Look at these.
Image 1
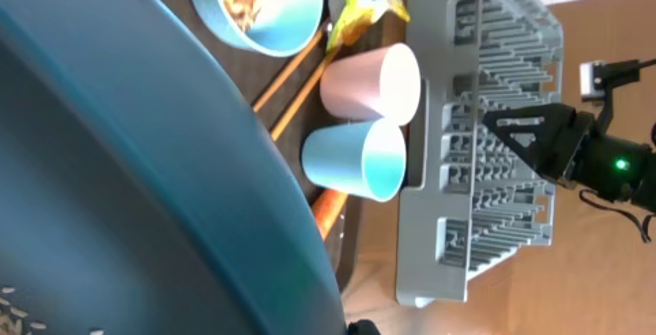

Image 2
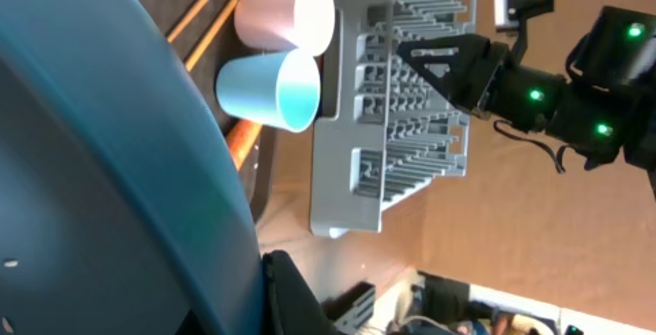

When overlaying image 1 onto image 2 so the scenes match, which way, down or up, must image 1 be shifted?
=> Up.
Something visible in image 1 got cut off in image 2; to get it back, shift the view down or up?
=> Up.
